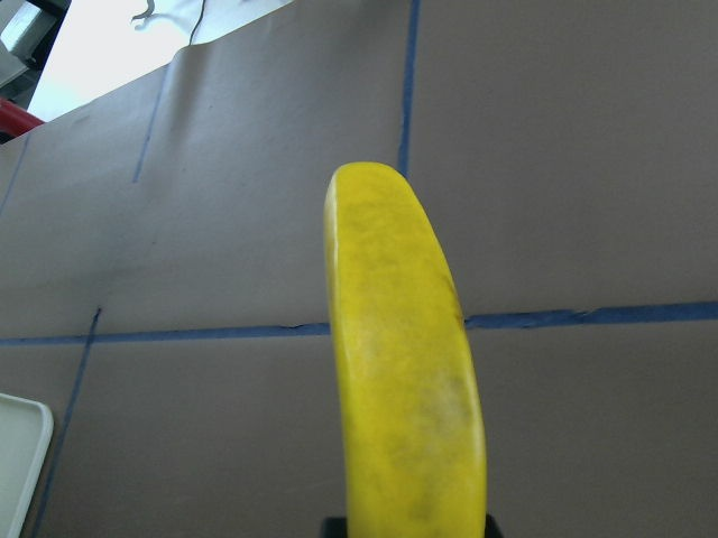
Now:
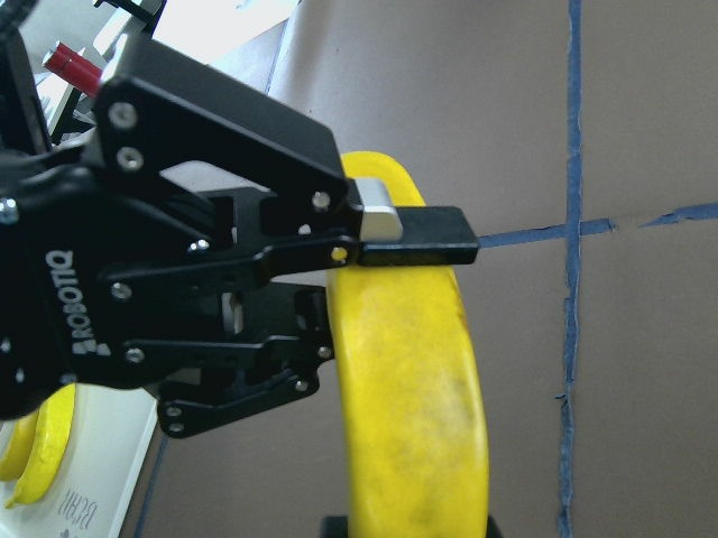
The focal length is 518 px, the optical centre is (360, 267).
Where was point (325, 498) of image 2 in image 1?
out of view
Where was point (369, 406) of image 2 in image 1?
moved
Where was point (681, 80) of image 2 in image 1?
[482, 189]
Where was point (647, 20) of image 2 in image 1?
[463, 124]
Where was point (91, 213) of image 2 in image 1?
out of view
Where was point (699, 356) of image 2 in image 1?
hidden
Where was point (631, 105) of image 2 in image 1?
[443, 208]
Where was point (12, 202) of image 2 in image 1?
out of view
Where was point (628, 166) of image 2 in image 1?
hidden
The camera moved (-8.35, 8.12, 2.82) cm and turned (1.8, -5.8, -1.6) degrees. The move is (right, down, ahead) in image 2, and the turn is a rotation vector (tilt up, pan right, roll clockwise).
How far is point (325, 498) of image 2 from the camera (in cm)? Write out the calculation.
Match in image 1: out of view, so can't triangulate
Depth by eye ~ 38.2 cm
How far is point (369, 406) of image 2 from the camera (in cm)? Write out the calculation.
Match in image 1: it moved, so can't triangulate
Depth by eye ~ 12.3 cm
